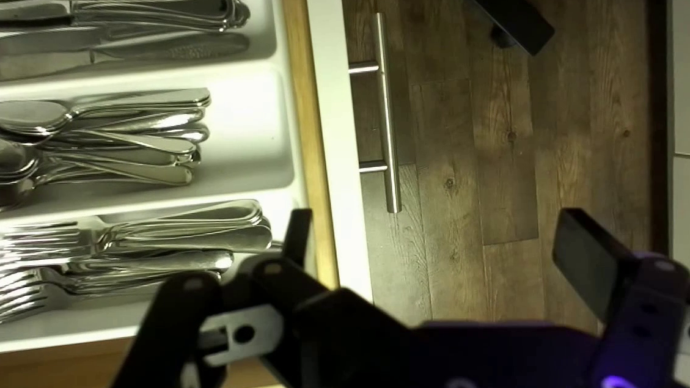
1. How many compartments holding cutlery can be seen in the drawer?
Three
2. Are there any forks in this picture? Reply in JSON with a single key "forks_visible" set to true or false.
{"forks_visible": true}
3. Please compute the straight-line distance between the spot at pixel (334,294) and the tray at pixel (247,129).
29.2 cm.
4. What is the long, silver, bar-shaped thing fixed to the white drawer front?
A drawer handle
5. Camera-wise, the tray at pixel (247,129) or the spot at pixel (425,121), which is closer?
The tray at pixel (247,129).
